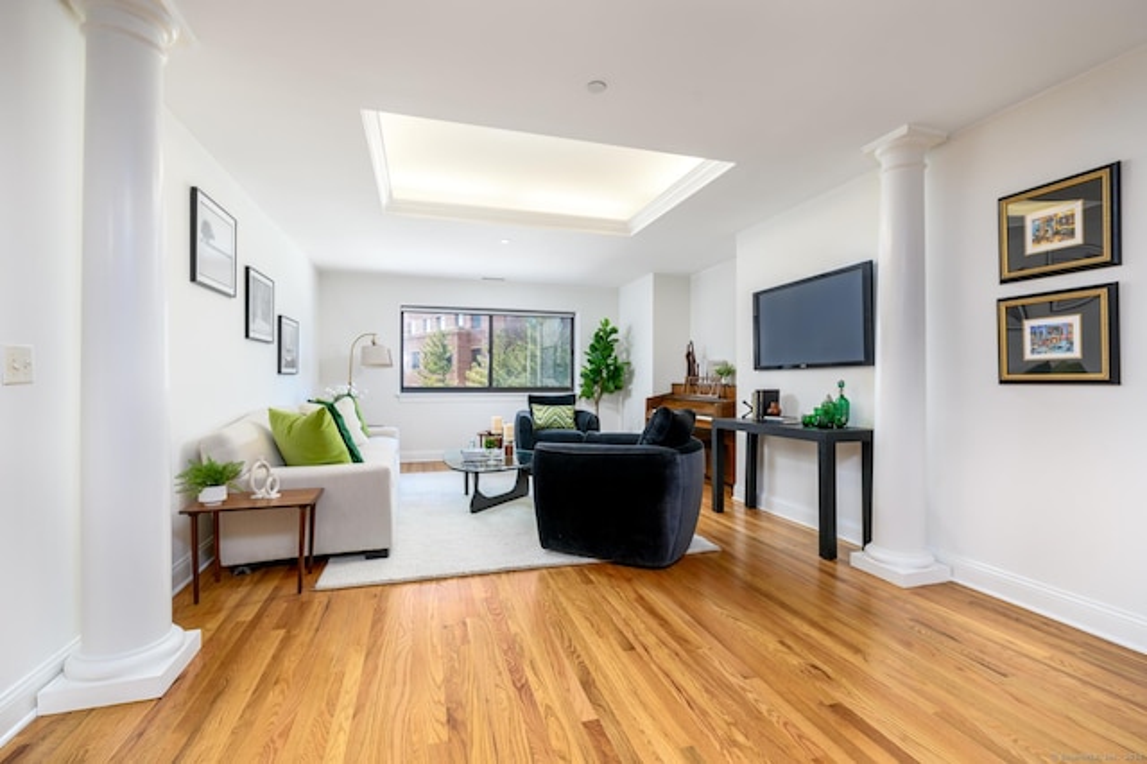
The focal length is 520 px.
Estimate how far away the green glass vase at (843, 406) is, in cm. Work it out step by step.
Opposite edges: (842, 380), (842, 427)
Physical size ≈ 31.3 cm
Apparent size = 427 - 380 = 47 px
Distance = focal length * physical size / apparent size = 520 * 31.3 / 47 = 346.3 cm
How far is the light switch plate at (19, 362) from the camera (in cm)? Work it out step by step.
Opposite edges: (17, 344), (17, 385)
Physical size ≈ 12.5 cm
Apparent size = 385 - 344 = 41 px
Distance = focal length * physical size / apparent size = 520 * 12.5 / 41 = 158.5 cm
